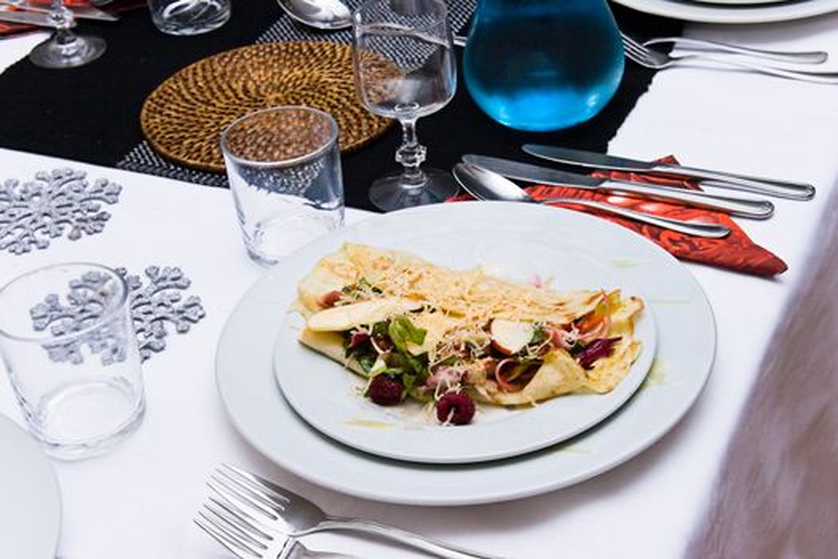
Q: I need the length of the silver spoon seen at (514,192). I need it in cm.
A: Roughly 19.7 centimetres.
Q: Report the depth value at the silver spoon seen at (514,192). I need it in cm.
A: Roughly 126.1 centimetres.
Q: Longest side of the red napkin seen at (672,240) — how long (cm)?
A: Roughly 22.2 centimetres.
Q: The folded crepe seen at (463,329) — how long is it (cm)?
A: Roughly 20.2 centimetres.
